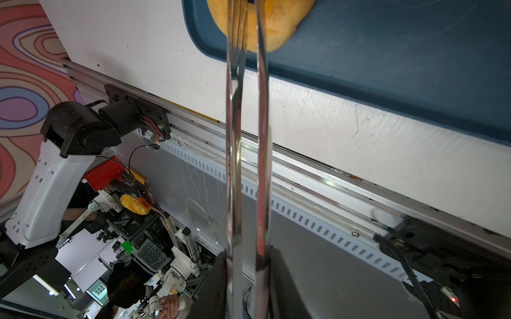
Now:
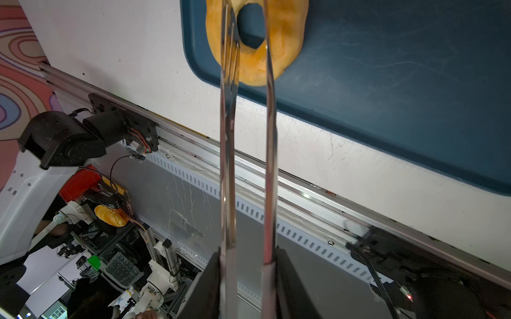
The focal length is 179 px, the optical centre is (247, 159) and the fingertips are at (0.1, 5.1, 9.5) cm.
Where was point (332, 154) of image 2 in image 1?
[357, 130]
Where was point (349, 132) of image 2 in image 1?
[379, 101]
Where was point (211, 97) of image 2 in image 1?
[217, 75]
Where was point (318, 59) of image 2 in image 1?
[337, 10]
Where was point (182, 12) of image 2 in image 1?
out of view
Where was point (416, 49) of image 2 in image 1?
out of view
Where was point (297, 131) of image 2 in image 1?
[314, 106]
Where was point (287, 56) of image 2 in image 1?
[298, 8]
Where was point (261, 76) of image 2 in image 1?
[269, 38]
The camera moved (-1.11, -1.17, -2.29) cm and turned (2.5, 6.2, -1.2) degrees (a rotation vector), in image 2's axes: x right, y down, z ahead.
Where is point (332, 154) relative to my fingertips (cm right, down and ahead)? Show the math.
Match in image 1: (357, 130)
Lens distortion: small, but non-square pixels can throw off triangulation
Depth by eye ≈ 22.6 cm
Right of the camera = (x - centre x) × depth / focal length = (332 - 247) × 22.6 / 179 = 10.7 cm
Down from the camera = (y - centre y) × depth / focal length = (154 - 159) × 22.6 / 179 = -0.6 cm
From the fingertips = (right, down, depth) - fingertips = (10.7, -0.6, 22.6) - (0.1, 5.1, 9.5) = (10.6, -5.7, 13.1) cm
Between the fingers? no
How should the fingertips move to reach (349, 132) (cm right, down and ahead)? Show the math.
Match in image 1: (379, 101)
Lens distortion: small
Without the rotation = (379, 101) rotated by (-2.5, -6.2, 1.2) degrees = (351, 116)
Disparity in y = 116 - 132 = -16 px
Pixels from centre = 116 - 159 = -43 px
Depth = (focal length × move down - pixels from centre × move ahead) / disparity = (179 × (-1.17) - (-43) × (-2.29)) / (-16) = (-209.43 - 98.47) / (-16) = -307.9 / (-16) = 19.2 cm
Right of the camera ≈ 11.0 cm
Down from the camera ≈ -2.7 cm
From the fingertips = (right, down, depth) - fingertips = (11.0, -2.7, 19.2) - (0.1, 5.1, 9.5) = (10.9, -7.8, 9.7) cm
Between the fingers? no
